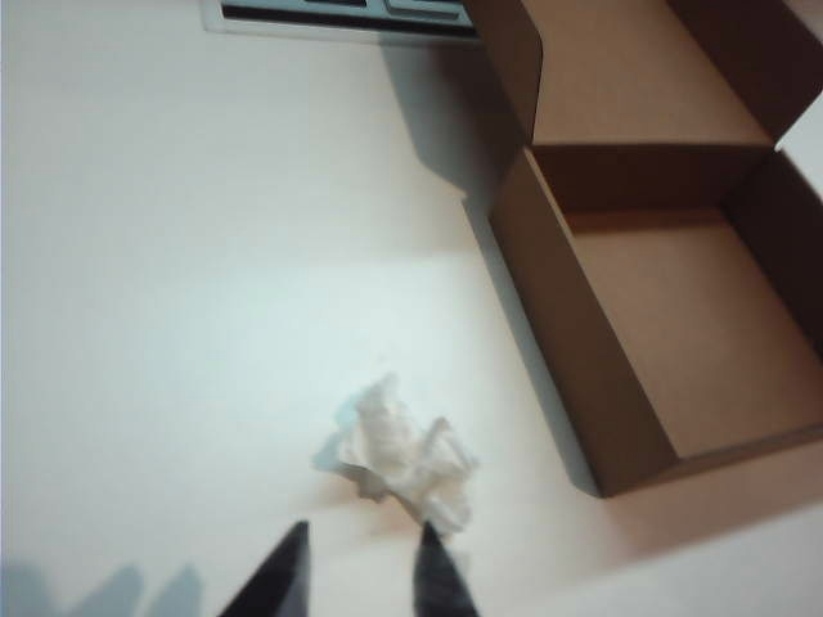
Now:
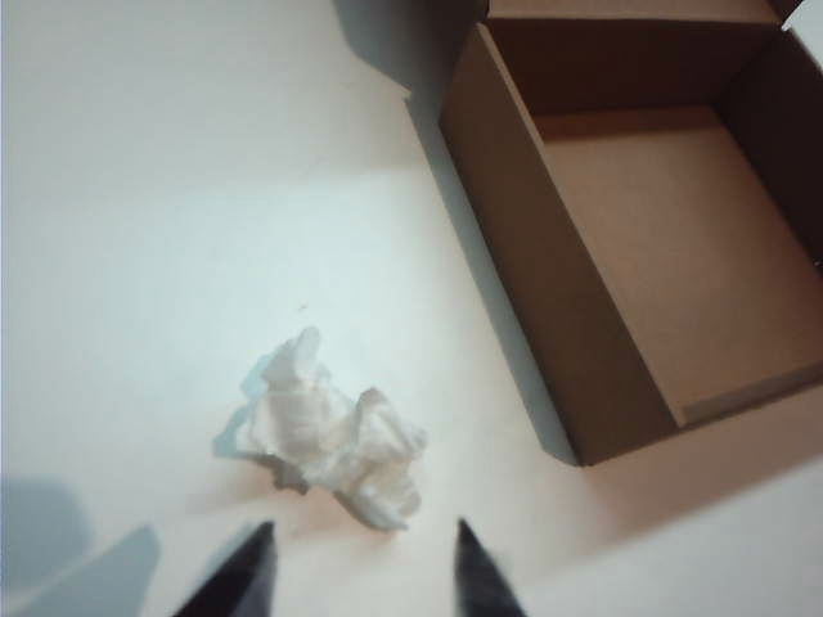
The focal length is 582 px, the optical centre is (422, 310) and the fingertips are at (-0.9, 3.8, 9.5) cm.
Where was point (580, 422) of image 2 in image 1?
[602, 460]
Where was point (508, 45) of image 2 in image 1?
[547, 166]
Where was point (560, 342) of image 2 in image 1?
[585, 394]
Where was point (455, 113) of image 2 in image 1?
[503, 213]
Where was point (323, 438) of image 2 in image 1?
[403, 454]
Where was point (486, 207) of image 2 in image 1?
[527, 285]
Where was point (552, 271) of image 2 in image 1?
[580, 337]
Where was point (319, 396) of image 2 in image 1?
[401, 422]
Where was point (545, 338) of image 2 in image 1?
[574, 391]
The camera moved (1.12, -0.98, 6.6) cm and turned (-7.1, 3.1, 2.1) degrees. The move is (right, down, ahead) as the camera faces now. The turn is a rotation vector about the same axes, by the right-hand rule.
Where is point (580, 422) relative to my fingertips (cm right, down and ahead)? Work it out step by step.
Same point in image 1: (602, 460)
Lens distortion: small
With the camera's turn undone = (602, 460) rotated by (7.1, -3.1, -2.1) degrees = (568, 378)
Shift in y = 378 − 422 = -44 px
Pixels from centre = 378 − 310 = 68 px
Depth = (focal length × move down − pixels from centre × move ahead) / shift = (582 × (-0.98) − 68 × 6.6) / (-44) = (-570.36 − 448.8) / (-44) = -1019.16 / (-44) = 23.2 cm
Right of the camera = (x − centre x) × depth / focal length = (580 − 422) × 23.2 / 582 = 6.3 cm
Down from the camera = (y − centre y) × depth / focal length = (422 − 310) × 23.2 / 582 = 4.5 cm
Offset = (right, down, depth) − fingertips = (6.3, 4.5, 23.2) − (-0.9, 3.8, 9.5) = (7.2, 0.7, 13.7) cm
If I closed now, would that point be between the fingertips? no
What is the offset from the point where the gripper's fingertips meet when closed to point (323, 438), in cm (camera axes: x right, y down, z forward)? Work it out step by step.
Same point in image 1: (403, 454)
Lens distortion: small
With the camera's turn undone = (403, 454) rotated by (7.1, -3.1, -2.1) degrees = (376, 381)
Shift in y = 381 − 438 = -57 px
Pixels from centre = 381 − 310 = 71 px
Depth = (focal length × move down − pixels from centre × move ahead) / shift = (582 × (-0.98) − 71 × 6.6) / (-57) = (-570.36 − 468.6) / (-57) = -1038.96 / (-57) = 18.2 cm
Right of the camera = (x − centre x) × depth / focal length = (323 − 422) × 18.2 / 582 = -3.1 cm
Down from the camera = (y − centre y) × depth / focal length = (438 − 310) × 18.2 / 582 = 4.0 cm
Offset = (right, down, depth) − fingertips = (-3.1, 4.0, 18.2) − (-0.9, 3.8, 9.5) = (-2.2, 0.2, 8.7) cm
If I closed now, would that point be between the fingertips? no
